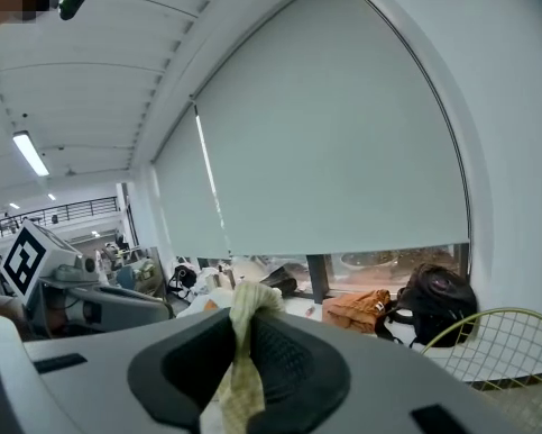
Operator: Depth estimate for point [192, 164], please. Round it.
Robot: 1.8 meters
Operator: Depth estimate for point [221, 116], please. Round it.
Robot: 1.4 meters
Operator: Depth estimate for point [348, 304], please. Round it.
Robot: 0.9 meters
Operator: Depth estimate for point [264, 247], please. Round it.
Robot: 1.3 meters
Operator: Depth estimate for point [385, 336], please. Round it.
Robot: 0.7 meters
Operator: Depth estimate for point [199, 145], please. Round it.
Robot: 1.6 meters
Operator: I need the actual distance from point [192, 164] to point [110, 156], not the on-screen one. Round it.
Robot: 2.2 meters
